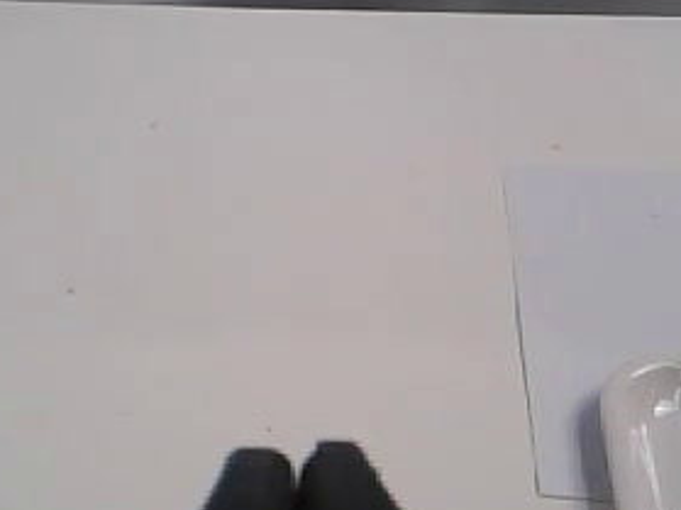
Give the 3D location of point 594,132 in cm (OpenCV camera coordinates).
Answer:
(12.0, -5.8, 57.7)

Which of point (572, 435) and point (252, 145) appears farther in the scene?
point (252, 145)

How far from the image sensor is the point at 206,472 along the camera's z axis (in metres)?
0.38

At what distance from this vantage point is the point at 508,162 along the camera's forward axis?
21.79 inches

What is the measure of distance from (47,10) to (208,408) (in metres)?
0.37

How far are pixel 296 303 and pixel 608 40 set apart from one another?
0.988 ft

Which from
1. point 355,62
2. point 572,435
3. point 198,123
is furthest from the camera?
point 355,62

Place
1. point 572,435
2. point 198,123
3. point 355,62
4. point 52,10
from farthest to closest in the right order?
point 52,10 > point 355,62 > point 198,123 > point 572,435

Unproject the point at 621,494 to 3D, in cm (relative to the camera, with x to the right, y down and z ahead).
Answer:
(8.5, 7.3, 37.1)

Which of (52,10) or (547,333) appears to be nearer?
(547,333)

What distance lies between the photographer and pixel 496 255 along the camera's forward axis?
489 millimetres

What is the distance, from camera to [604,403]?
400 millimetres

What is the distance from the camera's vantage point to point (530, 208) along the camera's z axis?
519mm

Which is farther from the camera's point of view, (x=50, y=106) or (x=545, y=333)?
(x=50, y=106)

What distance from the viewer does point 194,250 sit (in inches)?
19.23

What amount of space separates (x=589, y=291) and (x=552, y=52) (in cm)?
22.4

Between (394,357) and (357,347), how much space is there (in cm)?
1.4

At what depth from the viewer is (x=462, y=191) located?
530 millimetres

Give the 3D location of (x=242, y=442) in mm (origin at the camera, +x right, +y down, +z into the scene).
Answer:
(-32, 62, 394)

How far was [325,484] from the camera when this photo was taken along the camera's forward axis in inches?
4.21

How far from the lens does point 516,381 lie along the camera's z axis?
0.42m

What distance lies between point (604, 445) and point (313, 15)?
0.38m

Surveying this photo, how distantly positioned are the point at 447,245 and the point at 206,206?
0.348 ft
